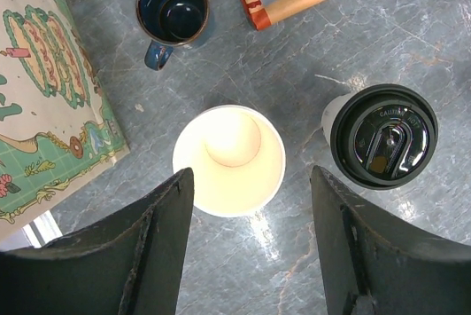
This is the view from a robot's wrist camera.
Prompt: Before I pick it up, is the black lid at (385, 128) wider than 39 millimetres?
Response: yes

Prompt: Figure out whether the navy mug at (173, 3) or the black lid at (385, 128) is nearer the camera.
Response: the black lid

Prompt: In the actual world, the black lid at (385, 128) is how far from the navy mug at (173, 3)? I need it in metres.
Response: roughly 0.243 metres

